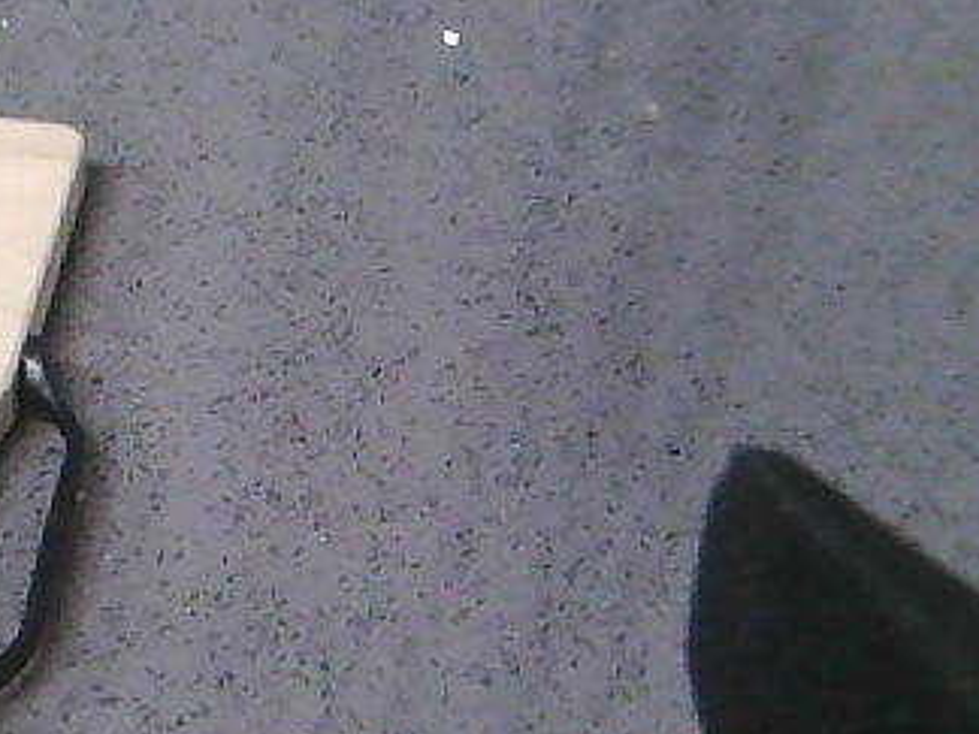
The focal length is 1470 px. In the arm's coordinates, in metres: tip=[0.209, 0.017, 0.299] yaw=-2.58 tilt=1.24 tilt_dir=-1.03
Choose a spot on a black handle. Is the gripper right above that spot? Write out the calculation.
Black handle: pixel (10, 563)
Spot straight below the gripper: below the picture
Offset right in the picture: about -0.050 m
Offset up in the picture: about 0.132 m
Picture right, in the arm's axes = (cos(yaw), sin(yaw)) = (cos(-2.58), sin(-2.58)) = (-0.846, -0.533)
Picture up, in the arm's axes = (-sin(yaw), cos(yaw)) = (0.533, -0.846)
Move = offset right * picture right + offset up * picture up = -0.050 * (-0.846, -0.533) + 0.132 * (0.533, -0.846) = (0.113, -0.085) m
Goal = tip + move = (0.209, 0.017) + (0.113, -0.085) = (0.322, -0.068) m
Length of the move = sqrt(0.113^2 + (-0.085)^2) = 0.141 m
Lined up (within 0.02 m)? 0.141 >= 0.02, so no
